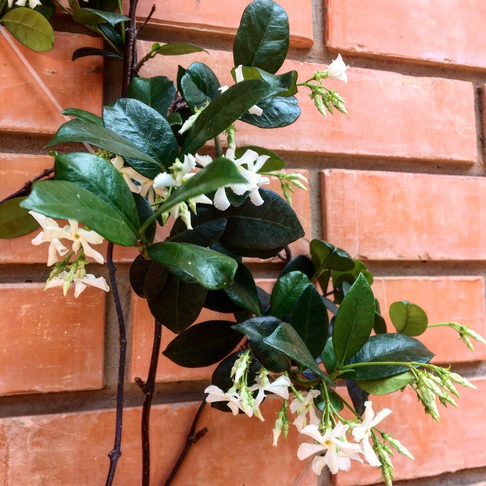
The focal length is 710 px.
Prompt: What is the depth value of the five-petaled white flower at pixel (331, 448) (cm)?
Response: 40.8 cm

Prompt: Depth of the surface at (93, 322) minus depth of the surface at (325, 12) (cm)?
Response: -7.7 cm

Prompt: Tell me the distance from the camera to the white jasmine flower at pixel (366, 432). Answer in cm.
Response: 41.2 cm

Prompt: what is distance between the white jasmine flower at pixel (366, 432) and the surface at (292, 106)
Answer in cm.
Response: 20.0 cm

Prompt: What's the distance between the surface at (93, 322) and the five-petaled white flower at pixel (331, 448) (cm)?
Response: 19.7 cm

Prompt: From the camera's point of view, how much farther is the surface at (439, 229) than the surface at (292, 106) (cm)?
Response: 16.1 cm

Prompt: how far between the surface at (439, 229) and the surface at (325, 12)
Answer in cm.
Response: 20.4 cm

